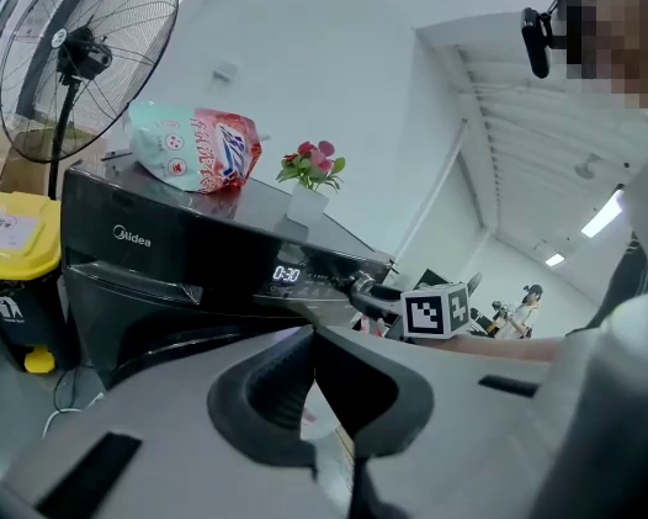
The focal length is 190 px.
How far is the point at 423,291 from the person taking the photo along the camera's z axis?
24.0 centimetres

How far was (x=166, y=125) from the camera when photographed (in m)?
0.148

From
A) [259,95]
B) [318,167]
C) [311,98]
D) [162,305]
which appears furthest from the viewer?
[311,98]

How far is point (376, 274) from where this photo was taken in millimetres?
414

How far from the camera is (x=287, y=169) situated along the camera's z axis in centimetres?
30.1

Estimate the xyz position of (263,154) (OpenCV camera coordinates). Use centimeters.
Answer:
(-30.7, -53.1, 82.0)

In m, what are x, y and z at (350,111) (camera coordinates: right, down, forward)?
(0.172, -0.866, 0.894)

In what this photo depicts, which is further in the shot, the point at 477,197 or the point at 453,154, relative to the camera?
the point at 477,197

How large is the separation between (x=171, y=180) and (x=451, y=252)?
13.233 feet

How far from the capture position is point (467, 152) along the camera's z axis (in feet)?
6.194

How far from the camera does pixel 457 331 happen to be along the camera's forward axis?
21.7 cm

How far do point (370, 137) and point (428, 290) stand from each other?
118.3cm

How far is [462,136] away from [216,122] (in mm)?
2405

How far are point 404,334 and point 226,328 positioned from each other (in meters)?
0.258

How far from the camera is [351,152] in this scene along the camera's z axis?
1.055m

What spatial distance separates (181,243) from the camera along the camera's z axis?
0.173 m

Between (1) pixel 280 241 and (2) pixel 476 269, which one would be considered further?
(2) pixel 476 269

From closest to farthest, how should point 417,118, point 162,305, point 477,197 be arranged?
point 162,305 < point 417,118 < point 477,197

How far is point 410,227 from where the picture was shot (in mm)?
1856

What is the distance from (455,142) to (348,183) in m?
1.523

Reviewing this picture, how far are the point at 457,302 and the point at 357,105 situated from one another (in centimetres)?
118.4

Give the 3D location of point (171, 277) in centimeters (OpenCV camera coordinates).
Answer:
(-18.3, 2.7, 18.5)

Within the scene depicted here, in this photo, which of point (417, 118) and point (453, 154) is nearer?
point (417, 118)
